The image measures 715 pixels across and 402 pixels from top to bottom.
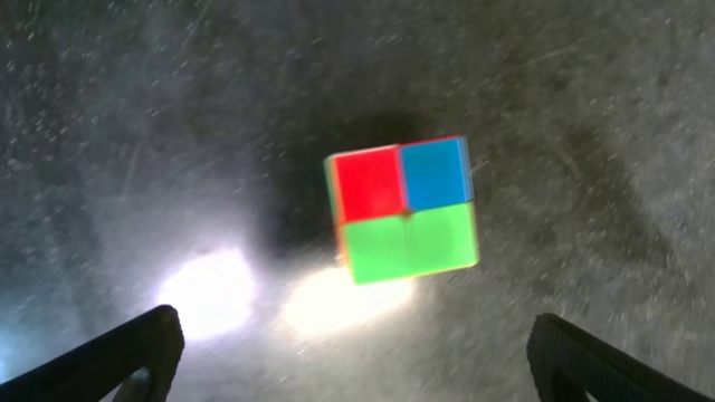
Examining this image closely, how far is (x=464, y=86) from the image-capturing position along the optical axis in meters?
0.188

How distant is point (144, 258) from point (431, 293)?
147 millimetres

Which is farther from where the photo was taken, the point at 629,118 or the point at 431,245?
the point at 629,118

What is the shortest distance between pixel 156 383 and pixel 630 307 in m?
0.238

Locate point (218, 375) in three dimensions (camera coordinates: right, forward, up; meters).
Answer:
(-0.071, 0.188, -0.088)

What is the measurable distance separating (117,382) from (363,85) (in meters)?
0.156

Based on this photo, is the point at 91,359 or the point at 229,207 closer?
the point at 91,359

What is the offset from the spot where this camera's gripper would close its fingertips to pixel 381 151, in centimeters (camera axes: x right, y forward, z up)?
(0.9, 3.9, 5.1)

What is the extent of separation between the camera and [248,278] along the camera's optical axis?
185 mm

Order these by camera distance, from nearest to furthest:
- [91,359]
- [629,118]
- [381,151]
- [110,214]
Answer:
[91,359] < [381,151] < [110,214] < [629,118]

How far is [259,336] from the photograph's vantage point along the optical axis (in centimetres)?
18.8

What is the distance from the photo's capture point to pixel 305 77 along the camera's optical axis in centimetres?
18.0

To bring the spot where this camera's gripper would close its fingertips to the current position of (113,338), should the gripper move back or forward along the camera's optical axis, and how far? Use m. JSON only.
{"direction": "back", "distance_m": 0.025}

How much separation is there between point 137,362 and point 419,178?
0.342 ft

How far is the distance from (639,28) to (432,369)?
215 millimetres

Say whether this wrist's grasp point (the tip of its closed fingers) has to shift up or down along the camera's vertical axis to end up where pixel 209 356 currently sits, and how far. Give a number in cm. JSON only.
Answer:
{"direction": "down", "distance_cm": 4.8}

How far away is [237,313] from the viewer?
186mm

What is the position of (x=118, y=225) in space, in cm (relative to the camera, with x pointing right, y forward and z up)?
(-11.5, 17.7, -1.0)

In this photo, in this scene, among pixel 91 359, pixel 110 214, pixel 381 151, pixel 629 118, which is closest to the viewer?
pixel 91 359

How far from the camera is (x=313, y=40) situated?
180mm

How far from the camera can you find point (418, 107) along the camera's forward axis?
18.7 centimetres

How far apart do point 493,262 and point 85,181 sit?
0.210m

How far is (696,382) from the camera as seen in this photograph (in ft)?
0.701

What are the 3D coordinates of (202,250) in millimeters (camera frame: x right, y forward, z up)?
(-76, 182, -23)

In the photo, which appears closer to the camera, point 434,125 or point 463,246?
point 463,246

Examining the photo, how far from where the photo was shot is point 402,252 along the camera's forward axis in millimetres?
143

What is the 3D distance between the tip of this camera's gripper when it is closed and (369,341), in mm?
104
